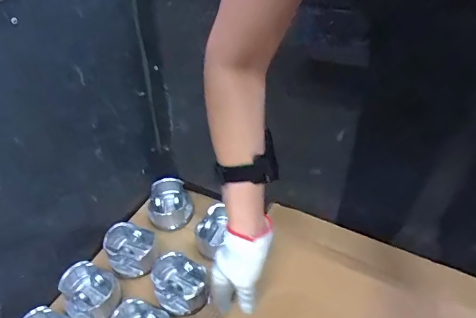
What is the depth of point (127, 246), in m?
0.67
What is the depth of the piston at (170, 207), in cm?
77.5
